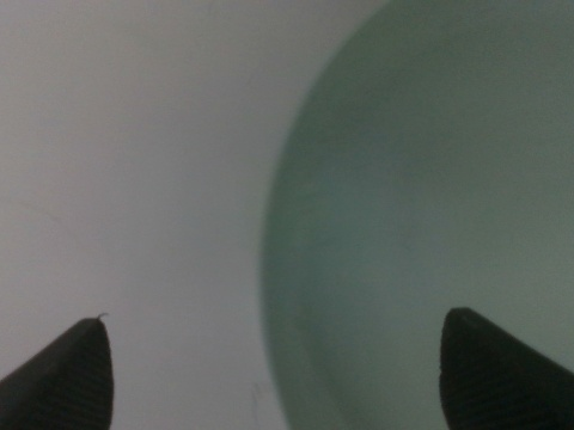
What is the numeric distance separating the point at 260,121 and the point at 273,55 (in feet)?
0.067

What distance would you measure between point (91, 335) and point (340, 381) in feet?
0.256

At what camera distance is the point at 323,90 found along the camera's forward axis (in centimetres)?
16.2

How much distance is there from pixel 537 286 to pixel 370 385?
0.194 feet

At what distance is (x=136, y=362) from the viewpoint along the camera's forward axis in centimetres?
14.8

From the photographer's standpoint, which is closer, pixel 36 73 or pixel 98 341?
pixel 98 341

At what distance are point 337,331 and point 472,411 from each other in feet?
0.187

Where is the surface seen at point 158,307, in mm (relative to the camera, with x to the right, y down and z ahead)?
(-36, 26, 150)

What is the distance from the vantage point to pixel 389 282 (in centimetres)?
16.0

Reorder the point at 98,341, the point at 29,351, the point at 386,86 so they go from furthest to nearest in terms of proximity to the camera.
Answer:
the point at 386,86, the point at 29,351, the point at 98,341

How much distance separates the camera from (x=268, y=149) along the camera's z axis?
0.521 ft

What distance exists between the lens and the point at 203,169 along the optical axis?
0.155 m

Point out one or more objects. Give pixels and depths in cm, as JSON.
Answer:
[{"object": "green bowl", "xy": [463, 179], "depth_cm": 16.6}]

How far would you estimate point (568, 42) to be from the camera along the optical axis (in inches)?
6.87

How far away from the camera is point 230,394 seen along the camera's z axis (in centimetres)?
15.0

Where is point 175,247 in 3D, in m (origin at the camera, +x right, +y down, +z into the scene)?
(-0.032, 0.009, 0.152)

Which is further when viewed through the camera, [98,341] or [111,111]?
[111,111]

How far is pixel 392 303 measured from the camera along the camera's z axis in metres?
0.160
